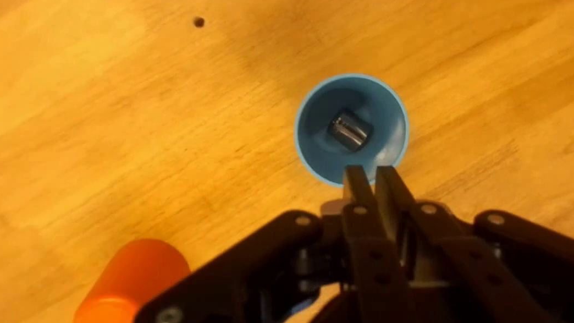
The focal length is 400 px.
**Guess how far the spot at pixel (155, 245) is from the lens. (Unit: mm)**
368 mm

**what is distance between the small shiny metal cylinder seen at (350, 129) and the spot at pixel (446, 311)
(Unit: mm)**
243 mm

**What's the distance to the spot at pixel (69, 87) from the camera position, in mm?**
354 mm

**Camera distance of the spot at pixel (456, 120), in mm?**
347 mm

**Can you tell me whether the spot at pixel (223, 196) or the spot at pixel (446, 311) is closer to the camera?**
the spot at pixel (446, 311)

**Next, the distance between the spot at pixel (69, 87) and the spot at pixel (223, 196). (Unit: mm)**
162 mm

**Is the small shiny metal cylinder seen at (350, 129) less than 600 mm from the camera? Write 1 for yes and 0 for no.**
1

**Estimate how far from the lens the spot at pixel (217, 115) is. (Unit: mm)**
355 mm

